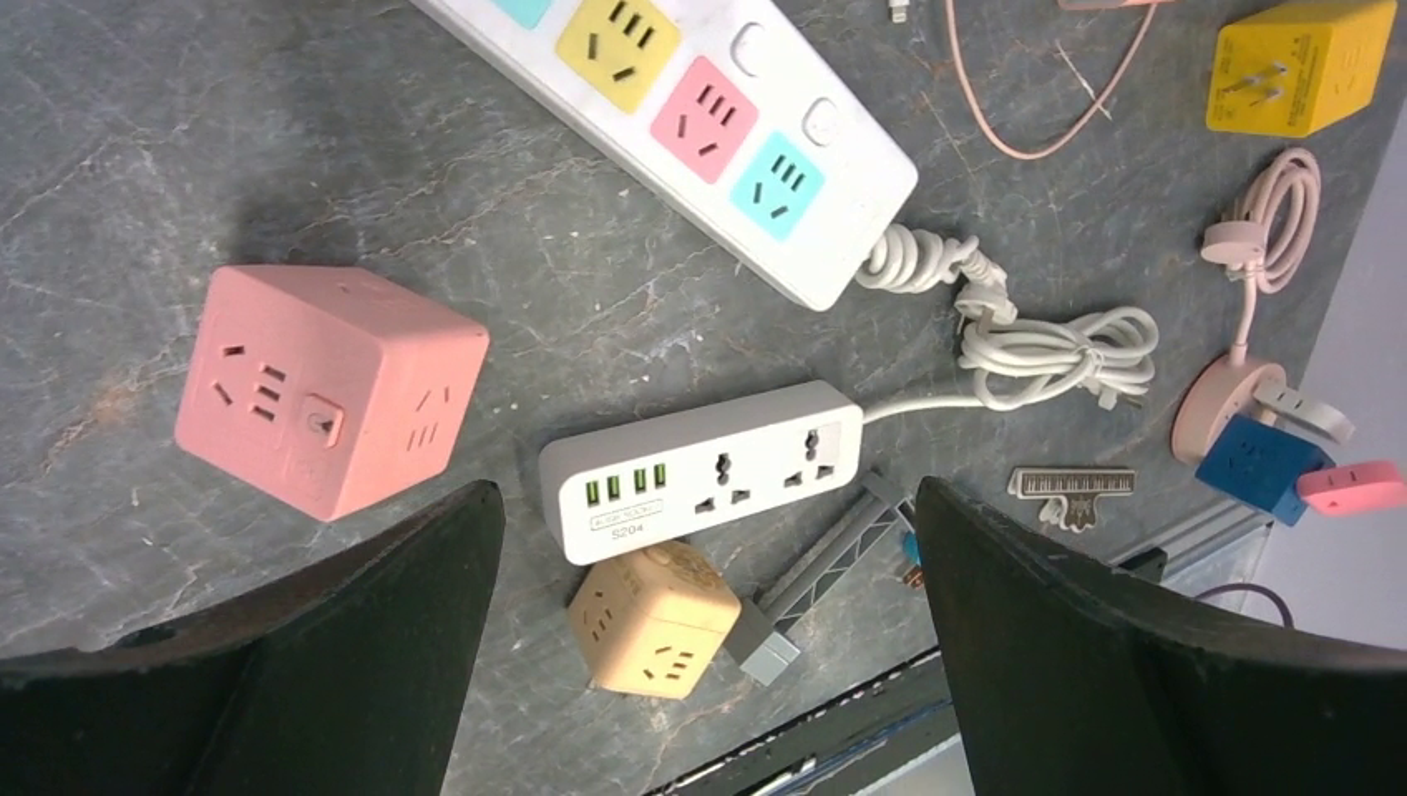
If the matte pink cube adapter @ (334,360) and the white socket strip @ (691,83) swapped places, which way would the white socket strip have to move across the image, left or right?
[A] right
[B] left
B
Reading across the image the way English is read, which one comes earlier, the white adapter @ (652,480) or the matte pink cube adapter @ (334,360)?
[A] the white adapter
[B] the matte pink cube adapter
B
